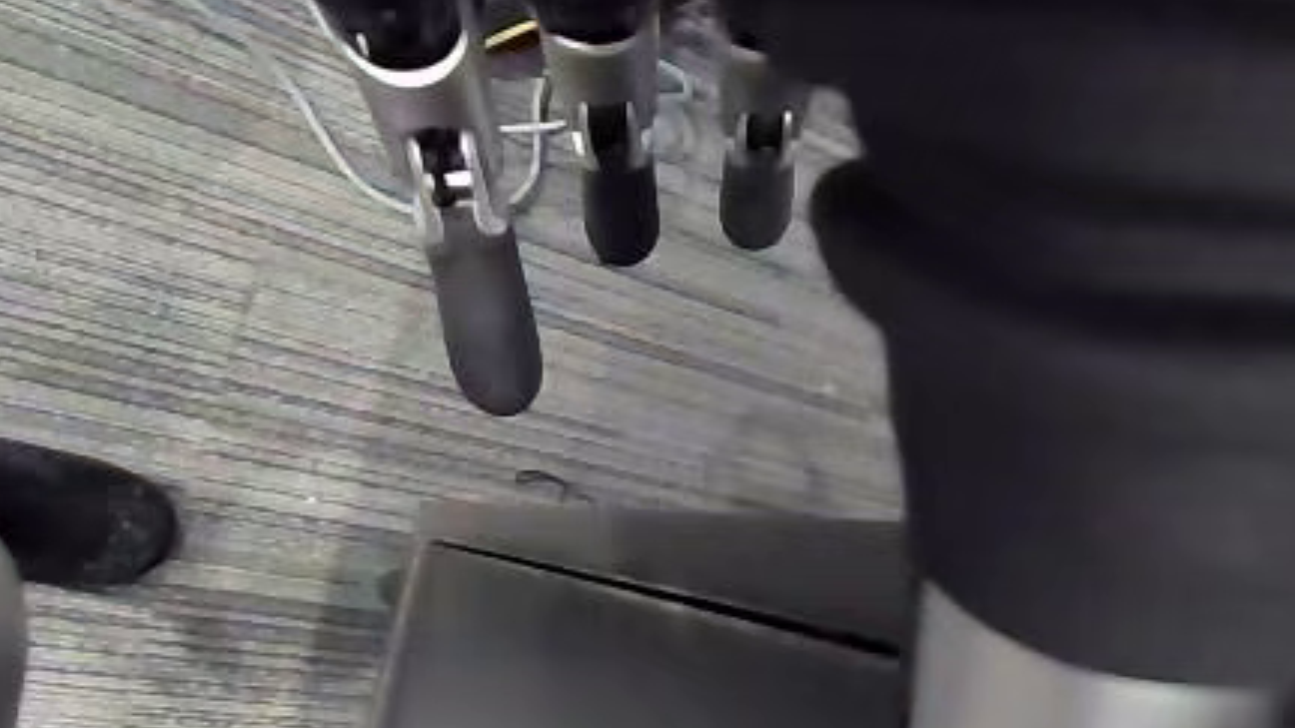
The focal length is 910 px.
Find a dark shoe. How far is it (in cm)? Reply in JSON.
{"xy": [79, 525], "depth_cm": 49.2}
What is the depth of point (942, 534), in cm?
7.7
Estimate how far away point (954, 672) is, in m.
0.080
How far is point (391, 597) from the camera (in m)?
0.567
